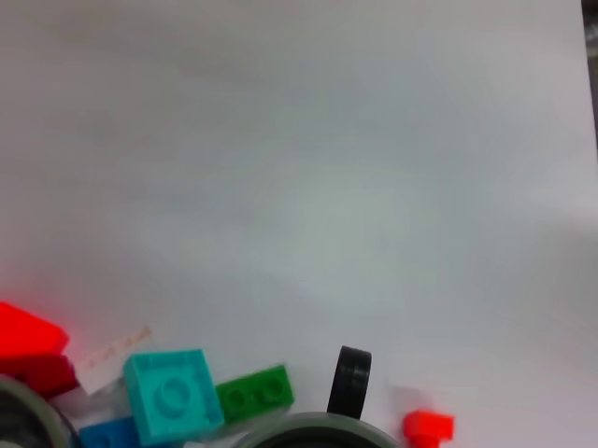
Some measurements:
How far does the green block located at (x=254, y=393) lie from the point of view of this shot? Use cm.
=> 22.9 centimeters, roughly.
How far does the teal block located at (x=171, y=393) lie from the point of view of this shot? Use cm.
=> 21.9 centimeters, roughly.
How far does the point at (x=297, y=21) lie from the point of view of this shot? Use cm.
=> 32.5 centimeters, roughly.
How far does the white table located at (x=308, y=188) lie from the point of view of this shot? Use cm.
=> 28.2 centimeters, roughly.
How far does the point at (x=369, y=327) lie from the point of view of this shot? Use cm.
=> 25.7 centimeters, roughly.
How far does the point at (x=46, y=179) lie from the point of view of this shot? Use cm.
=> 26.2 centimeters, roughly.
